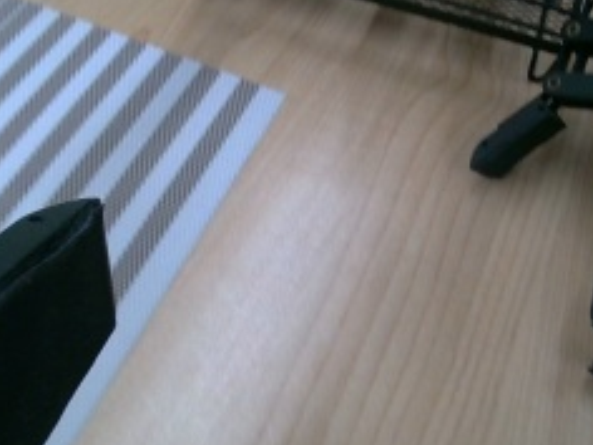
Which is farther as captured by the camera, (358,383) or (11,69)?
(11,69)

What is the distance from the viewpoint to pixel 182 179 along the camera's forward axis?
25.4cm

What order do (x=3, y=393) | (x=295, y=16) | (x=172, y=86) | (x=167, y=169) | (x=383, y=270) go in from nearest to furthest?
(x=3, y=393), (x=383, y=270), (x=167, y=169), (x=172, y=86), (x=295, y=16)

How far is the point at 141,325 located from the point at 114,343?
0.01m

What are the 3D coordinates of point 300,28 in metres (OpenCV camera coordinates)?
(0.002, -0.105, 0.298)

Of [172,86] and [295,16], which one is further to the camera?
[295,16]

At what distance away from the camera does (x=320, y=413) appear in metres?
0.20

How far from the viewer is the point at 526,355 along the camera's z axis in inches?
8.36

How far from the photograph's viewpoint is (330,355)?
0.21 m

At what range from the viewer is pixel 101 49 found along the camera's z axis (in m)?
0.29

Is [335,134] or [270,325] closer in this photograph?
[270,325]

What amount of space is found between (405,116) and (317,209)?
0.07 metres

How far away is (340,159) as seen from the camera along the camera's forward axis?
0.845 ft

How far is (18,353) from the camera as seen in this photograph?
70 mm

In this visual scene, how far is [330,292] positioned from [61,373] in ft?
0.50

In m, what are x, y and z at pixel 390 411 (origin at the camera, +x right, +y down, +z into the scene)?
(0.036, 0.071, 0.203)

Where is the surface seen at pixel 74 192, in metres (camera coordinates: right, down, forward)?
(-0.101, -0.014, 0.252)

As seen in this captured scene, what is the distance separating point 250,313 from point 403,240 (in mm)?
73

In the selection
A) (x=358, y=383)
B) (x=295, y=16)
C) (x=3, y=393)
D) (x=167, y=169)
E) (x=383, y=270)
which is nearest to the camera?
(x=3, y=393)

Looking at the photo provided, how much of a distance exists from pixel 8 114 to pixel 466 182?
22.4 cm

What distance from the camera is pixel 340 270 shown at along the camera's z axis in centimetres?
23.1

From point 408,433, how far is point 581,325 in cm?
8.6

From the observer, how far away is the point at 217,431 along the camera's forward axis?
20.1 centimetres
